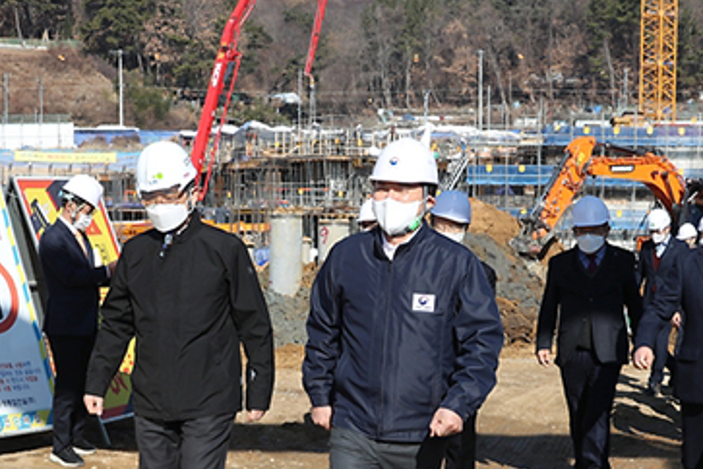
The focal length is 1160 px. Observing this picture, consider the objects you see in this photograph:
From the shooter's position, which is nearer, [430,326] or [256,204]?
[430,326]

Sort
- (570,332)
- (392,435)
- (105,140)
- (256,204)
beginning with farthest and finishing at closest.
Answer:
(105,140)
(256,204)
(570,332)
(392,435)

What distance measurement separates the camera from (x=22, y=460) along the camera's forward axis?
847 centimetres

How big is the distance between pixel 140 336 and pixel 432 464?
1493mm

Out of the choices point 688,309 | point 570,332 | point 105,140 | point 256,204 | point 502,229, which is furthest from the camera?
point 105,140

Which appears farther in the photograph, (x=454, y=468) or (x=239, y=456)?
(x=239, y=456)

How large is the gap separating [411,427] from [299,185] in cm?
5596

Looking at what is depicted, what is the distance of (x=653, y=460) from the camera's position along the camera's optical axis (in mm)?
9240

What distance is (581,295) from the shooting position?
788cm

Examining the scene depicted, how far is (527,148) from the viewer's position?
207 ft

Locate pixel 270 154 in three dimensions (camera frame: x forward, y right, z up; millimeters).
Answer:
(61223, -4247, 4163)

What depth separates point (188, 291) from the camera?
5.29 meters

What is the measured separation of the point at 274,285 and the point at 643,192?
129 ft

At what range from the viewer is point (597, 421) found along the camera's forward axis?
25.3 ft

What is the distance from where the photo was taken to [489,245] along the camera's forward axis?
19.3m

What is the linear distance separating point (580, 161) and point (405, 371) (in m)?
22.3

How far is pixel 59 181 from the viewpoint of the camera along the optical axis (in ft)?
33.5

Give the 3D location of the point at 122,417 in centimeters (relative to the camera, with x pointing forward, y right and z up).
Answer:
(953, -189, -152)

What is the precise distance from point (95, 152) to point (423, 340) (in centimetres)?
6002

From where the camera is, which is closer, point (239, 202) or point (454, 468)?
point (454, 468)

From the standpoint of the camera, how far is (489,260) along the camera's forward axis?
18889 mm

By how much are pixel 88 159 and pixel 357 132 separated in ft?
45.0

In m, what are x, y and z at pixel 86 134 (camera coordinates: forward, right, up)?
(73.65, -16.62, 6.19)
